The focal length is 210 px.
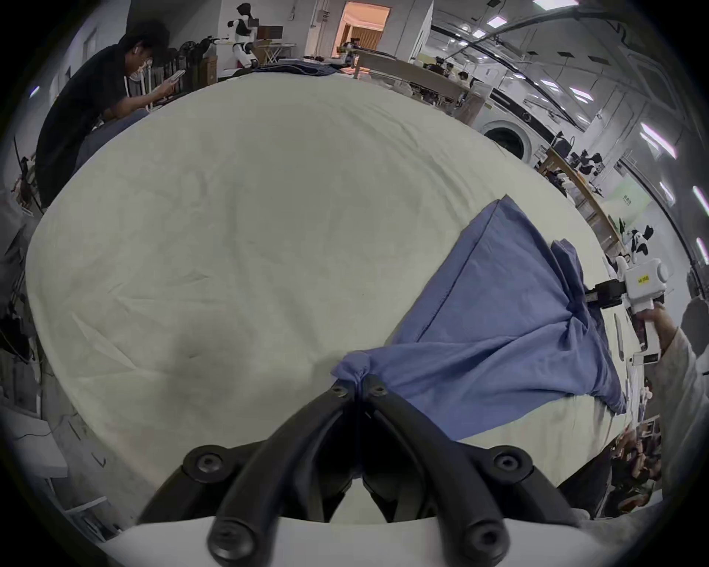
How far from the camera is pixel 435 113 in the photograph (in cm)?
57.1

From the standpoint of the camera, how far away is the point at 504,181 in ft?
1.233

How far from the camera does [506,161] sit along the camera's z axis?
1.683ft

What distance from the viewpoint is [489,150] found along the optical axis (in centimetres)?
50.7

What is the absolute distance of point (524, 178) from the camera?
19.46 inches

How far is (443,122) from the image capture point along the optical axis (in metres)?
0.518
